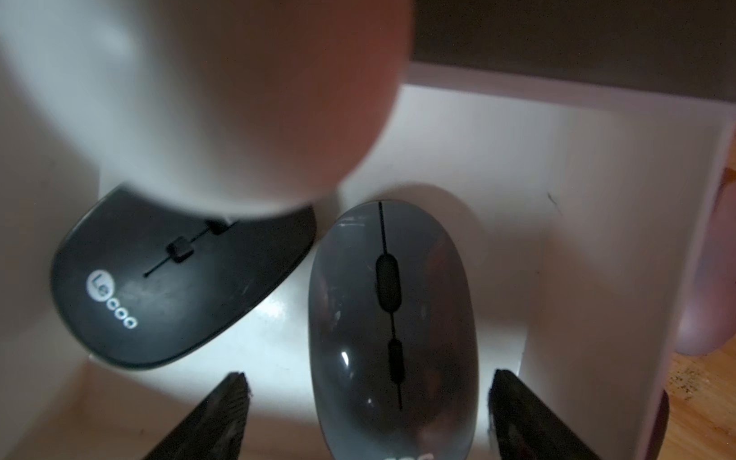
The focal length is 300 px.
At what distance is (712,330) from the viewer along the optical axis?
0.189 meters

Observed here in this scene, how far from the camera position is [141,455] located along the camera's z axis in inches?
4.78

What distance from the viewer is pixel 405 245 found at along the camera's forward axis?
0.103 m

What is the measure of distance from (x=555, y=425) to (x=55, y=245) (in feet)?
0.526

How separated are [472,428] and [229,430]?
78 mm

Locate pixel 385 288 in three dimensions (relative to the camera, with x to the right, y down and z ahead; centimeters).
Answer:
(0.6, 1.8, 10.1)

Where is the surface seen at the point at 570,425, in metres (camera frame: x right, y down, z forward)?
(0.070, 0.063, 0.106)

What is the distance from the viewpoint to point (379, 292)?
0.330 ft

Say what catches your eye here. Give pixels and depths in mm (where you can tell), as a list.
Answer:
- grey mouse [392,326]: 100 mm
- open drawer [604,242]
- blurred pale knob [180,69]
- pink mouse [734,280]
- black mouse [148,290]: 100 mm

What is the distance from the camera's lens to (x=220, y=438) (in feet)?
0.268

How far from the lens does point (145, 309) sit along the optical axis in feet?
0.328

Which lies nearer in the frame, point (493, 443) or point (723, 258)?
point (493, 443)

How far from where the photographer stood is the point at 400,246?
10.3 centimetres

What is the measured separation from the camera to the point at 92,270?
9.8 cm

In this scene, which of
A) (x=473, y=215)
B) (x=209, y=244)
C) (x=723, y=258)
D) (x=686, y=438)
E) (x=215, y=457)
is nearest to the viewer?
(x=215, y=457)

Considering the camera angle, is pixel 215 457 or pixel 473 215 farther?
pixel 473 215

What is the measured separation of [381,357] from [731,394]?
0.941ft
